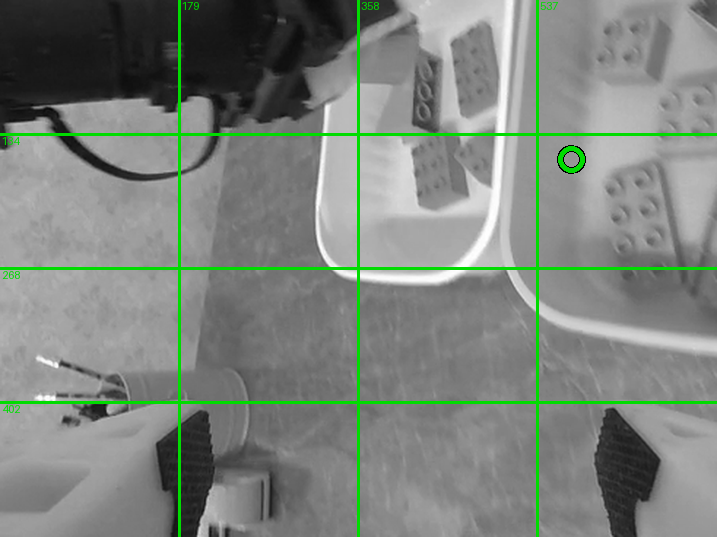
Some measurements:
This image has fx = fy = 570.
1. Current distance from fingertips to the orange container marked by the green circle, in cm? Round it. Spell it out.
twenty-six centimetres
